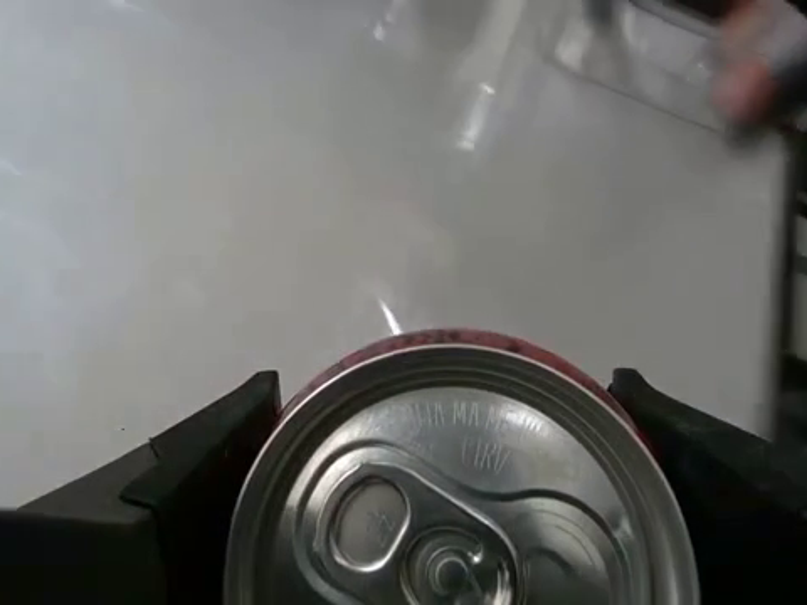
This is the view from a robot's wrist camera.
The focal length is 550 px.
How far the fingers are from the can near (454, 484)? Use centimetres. 4.2 cm.
